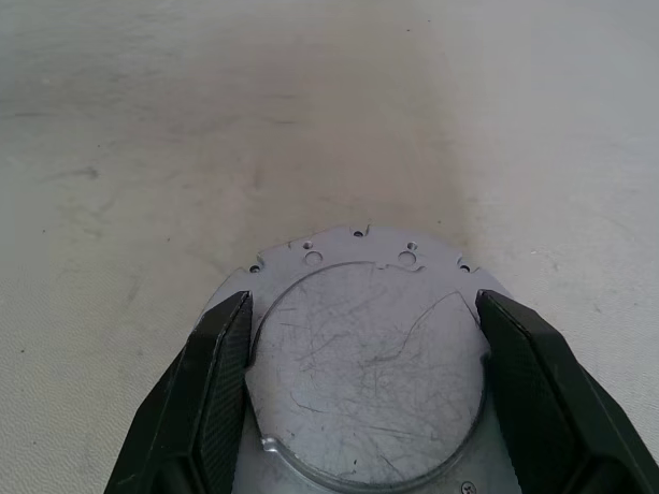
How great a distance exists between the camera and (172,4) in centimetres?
27.1

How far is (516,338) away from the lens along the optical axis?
0.083 metres

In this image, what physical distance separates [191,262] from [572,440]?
121mm

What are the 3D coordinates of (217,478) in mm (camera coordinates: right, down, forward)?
(-19, 39, 70)

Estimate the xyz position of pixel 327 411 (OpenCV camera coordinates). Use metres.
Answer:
(0.000, 0.033, 0.086)

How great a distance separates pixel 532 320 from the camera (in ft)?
0.282

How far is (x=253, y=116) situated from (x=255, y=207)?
5.8 centimetres

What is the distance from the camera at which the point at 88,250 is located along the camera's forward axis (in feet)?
0.491

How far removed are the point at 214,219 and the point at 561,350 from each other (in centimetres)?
12.2

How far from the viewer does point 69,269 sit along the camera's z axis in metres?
0.145

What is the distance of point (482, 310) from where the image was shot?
3.95 inches

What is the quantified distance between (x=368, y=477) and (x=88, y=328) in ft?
0.324

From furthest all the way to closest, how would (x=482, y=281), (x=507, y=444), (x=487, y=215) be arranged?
(x=487, y=215) → (x=482, y=281) → (x=507, y=444)

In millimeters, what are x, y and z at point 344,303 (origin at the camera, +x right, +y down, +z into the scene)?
(4, 14, 102)

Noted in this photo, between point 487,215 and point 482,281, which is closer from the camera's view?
point 482,281

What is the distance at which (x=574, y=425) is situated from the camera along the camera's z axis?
0.065 m

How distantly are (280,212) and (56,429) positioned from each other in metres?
0.097

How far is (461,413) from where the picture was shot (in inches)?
3.40

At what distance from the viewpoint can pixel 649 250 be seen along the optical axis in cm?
15.9

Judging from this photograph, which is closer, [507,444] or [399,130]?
[507,444]

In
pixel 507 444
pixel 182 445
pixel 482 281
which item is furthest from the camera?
pixel 482 281

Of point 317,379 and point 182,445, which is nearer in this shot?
point 182,445
